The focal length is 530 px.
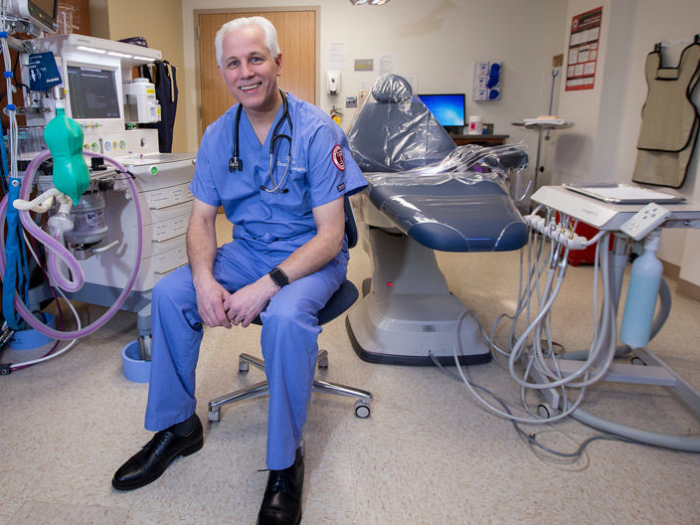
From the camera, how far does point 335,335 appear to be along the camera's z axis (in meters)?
2.37

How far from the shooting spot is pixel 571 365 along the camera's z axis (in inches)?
74.8

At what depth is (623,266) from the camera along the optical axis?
168 cm

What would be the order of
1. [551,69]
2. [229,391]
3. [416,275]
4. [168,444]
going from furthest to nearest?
[551,69] → [416,275] → [229,391] → [168,444]

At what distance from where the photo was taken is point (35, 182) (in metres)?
1.91

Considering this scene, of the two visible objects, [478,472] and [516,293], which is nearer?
[478,472]

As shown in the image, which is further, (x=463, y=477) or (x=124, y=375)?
(x=124, y=375)

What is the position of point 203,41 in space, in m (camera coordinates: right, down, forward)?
(-1.37, -2.07, 4.83)

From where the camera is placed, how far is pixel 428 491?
140 centimetres

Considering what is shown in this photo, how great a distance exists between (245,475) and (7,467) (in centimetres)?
67

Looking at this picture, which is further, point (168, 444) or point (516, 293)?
point (516, 293)

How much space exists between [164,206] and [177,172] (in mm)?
175

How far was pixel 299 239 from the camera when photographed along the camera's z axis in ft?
5.10

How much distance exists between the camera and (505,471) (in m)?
1.50

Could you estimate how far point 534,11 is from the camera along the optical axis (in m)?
4.77

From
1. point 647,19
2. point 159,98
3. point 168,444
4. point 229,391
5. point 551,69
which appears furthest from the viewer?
point 551,69

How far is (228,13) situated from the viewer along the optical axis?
4772mm

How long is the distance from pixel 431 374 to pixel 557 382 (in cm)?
51

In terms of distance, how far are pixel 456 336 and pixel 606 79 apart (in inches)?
104

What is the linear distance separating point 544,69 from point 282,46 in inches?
92.5

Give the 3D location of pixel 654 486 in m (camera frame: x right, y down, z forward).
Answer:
(0.80, 0.59, 1.46)

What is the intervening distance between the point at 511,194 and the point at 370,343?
88 cm

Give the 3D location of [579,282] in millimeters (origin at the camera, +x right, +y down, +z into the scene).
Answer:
(1333, 119, 3215)
